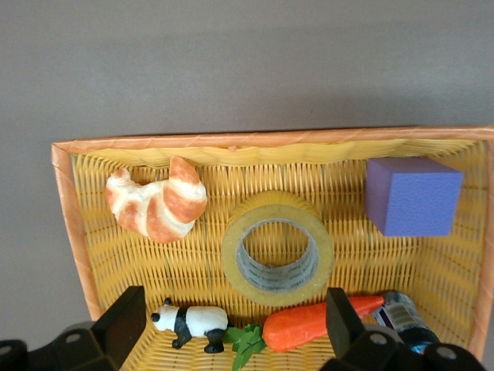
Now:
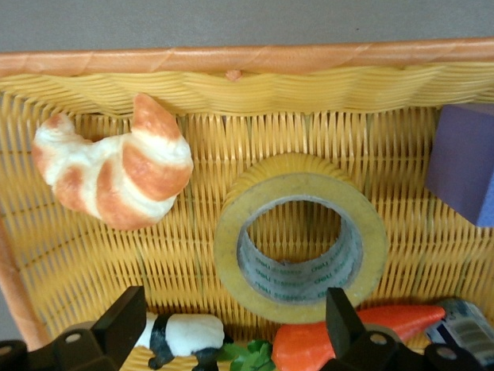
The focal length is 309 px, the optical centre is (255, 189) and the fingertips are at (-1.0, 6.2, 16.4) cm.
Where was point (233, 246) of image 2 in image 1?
[233, 252]
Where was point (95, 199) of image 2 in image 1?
[145, 223]
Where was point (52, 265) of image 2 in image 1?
[112, 267]
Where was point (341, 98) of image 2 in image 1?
[302, 156]
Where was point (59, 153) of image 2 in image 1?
[122, 193]
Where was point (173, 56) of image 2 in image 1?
[199, 139]
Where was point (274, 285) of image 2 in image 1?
[262, 280]
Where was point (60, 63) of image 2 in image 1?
[133, 144]
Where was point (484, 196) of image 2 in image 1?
[385, 217]
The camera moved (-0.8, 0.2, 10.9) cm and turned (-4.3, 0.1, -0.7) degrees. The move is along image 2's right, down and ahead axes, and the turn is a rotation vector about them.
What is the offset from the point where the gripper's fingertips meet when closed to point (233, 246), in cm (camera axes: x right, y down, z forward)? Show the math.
In image 1: (233, 252)
Lens distortion: small
Without the rotation = (233, 252) rotated by (4.3, -0.1, 0.7) degrees = (232, 228)
Parallax in y = 228 - 246 = -18 px
Pixels from centre = 228 - 189 = 39 px
Depth = (focal length × move down - pixels from centre × move ahead) / parallax = (309 × 0.2 - 39 × 10.9) / (-18) = (61.8 - 425.1) / (-18) = -363.3 / (-18) = 20.2 cm
Right of the camera = (x - centre x) × depth / focal length = (233 - 255) × 20.2 / 309 = -1.4 cm
Down from the camera = (y - centre y) × depth / focal length = (246 - 189) × 20.2 / 309 = 3.7 cm
Offset = (right, down, depth) - fingertips = (-1.4, 3.7, 20.2) - (-1.0, 6.2, 16.4) = (-0.4, -2.5, 3.8) cm
Between the fingers? no
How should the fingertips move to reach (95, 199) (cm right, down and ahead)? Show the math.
In image 1: (145, 223)
Lens distortion: small
Without the rotation = (145, 223) rotated by (4.3, -0.1, 0.7) degrees = (145, 198)
Parallax in x = 145 - 95 = 50 px
Pixels from centre = 145 - 255 = -110 px
Depth = (focal length × move right - pixels from centre × move ahead) / parallax = (309 × (-0.8) - (-110) × 10.9) / 50 = (-247.2 - (-1199)) / 50 = 951.8 / 50 = 19.0 cm
Right of the camera = (x - centre x) × depth / focal length = (95 - 255) × 19.0 / 309 = -9.8 cm
Down from the camera = (y - centre y) × depth / focal length = (199 - 189) × 19.0 / 309 = 0.6 cm
Offset = (right, down, depth) - fingertips = (-9.8, 0.6, 19.0) - (-1.0, 6.2, 16.4) = (-8.8, -5.6, 2.6) cm
Between the fingers? no
